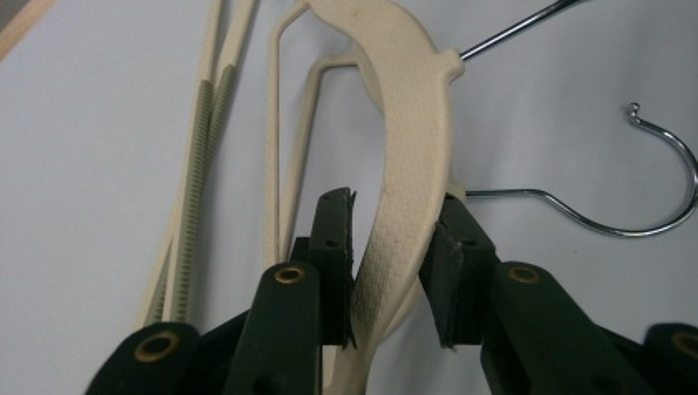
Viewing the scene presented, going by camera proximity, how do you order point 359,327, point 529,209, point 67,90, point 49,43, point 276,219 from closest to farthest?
1. point 359,327
2. point 529,209
3. point 276,219
4. point 67,90
5. point 49,43

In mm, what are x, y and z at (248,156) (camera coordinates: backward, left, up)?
(-173, 48, 20)

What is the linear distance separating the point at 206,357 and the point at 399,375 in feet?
0.259

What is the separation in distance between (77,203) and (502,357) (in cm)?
21.8

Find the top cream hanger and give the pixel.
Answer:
[406, 180]

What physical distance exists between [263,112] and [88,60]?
15.5cm

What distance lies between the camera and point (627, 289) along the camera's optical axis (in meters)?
0.112

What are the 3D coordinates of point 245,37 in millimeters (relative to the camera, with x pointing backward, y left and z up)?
(-208, 60, 93)

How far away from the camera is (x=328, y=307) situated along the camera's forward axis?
7.4cm

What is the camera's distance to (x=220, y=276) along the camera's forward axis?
15.2cm

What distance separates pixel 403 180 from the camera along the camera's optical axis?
8.2 centimetres

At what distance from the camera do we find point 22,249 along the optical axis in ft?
0.624

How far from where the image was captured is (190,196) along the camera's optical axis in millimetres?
169

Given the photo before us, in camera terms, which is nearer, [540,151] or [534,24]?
[540,151]

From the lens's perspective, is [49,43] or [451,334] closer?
[451,334]

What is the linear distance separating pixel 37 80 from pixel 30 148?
2.41 inches

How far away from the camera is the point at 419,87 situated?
3.30 inches

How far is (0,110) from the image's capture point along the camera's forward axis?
0.247 m
